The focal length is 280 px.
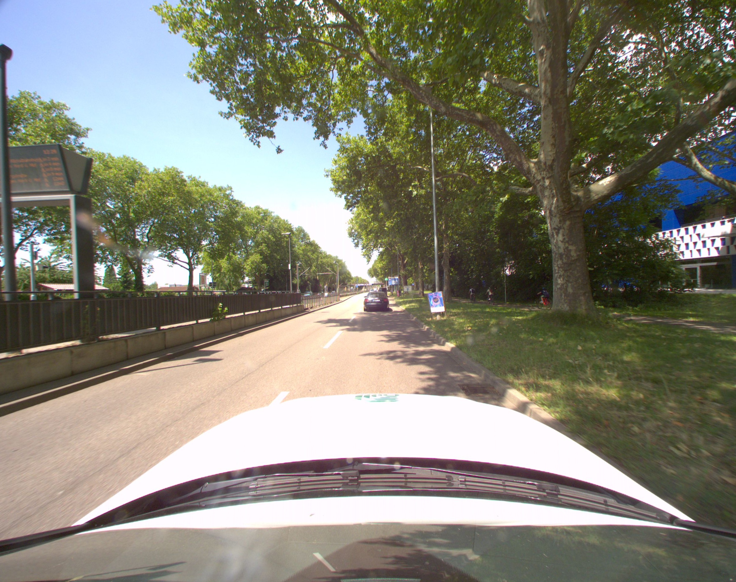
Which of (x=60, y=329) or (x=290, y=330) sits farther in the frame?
(x=290, y=330)

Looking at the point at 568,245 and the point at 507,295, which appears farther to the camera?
the point at 507,295

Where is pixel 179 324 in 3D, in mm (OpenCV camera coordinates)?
(-5188, 927, 7391)

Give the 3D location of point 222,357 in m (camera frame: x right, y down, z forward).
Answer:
(-3.37, 1.51, 6.17)

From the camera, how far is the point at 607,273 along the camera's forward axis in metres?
19.9

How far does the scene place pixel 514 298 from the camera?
105 feet

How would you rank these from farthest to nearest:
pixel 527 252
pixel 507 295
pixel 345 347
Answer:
pixel 507 295, pixel 527 252, pixel 345 347

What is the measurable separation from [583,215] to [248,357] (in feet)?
31.9

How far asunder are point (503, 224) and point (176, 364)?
28309 millimetres

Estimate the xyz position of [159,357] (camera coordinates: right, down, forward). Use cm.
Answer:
(-457, 144, 589)

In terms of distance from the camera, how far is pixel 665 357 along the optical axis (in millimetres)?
4406

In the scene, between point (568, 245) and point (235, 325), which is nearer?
point (568, 245)

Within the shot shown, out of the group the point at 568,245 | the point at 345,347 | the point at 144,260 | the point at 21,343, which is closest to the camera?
the point at 21,343

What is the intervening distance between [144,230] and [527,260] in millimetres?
51028

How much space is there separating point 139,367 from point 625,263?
89.0ft

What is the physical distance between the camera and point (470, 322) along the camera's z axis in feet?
30.3

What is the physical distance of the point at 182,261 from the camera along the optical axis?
42.3m

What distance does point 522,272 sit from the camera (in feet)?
83.2

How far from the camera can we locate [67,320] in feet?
15.5

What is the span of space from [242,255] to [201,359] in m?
69.3

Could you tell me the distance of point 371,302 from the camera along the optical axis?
18.7 m

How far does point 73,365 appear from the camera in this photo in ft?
15.3

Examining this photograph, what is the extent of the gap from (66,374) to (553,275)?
1135 centimetres
